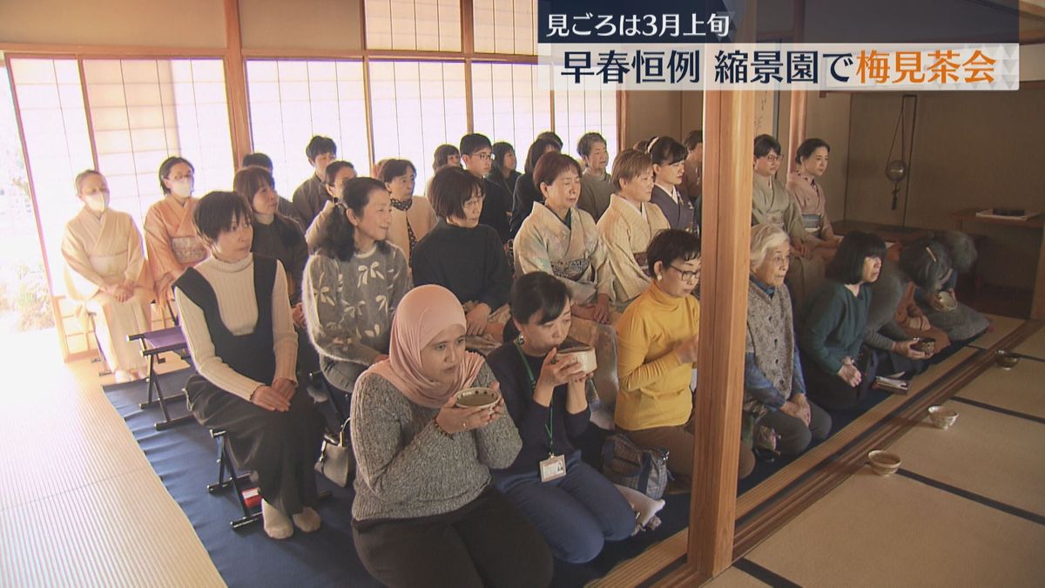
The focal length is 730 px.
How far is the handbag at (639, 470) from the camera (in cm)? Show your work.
Edges: (602, 451), (669, 480)
Actual size ≈ 29.3 cm
Apparent size = √((669 - 602)² + (480 - 451)²) = 73 px
Distance from the camera = focal length × actual size / apparent size = 730 × 29.3 / 73 = 293.0 cm
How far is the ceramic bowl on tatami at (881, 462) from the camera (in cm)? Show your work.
Edges: (866, 462), (901, 462)
Actual size ≈ 15.1 cm
Apparent size = 901 - 866 = 35 px
Distance from the camera = focal length × actual size / apparent size = 730 × 15.1 / 35 = 314.9 cm
